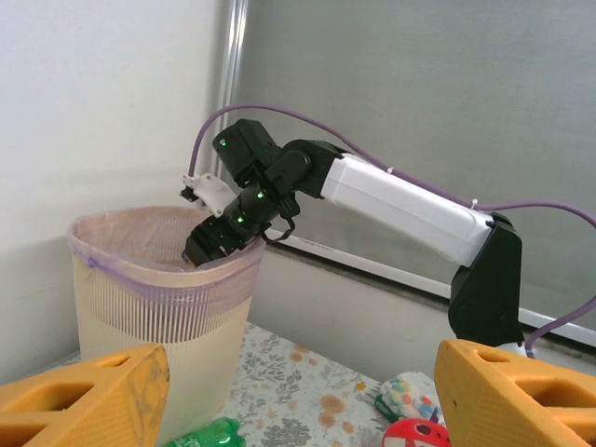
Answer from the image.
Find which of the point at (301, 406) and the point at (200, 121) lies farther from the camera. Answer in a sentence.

Measured from the camera, the farther of the point at (301, 406) and the point at (200, 121) is the point at (200, 121).

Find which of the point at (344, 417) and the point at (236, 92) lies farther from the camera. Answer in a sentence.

Measured from the camera, the farther of the point at (344, 417) and the point at (236, 92) is the point at (236, 92).

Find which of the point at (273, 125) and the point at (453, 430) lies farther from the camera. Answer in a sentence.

Measured from the camera, the farther of the point at (273, 125) and the point at (453, 430) is the point at (273, 125).

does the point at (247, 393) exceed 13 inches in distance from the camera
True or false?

true

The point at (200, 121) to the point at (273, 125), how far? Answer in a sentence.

Between the point at (200, 121) and the point at (273, 125), the distance is 7.1 inches.

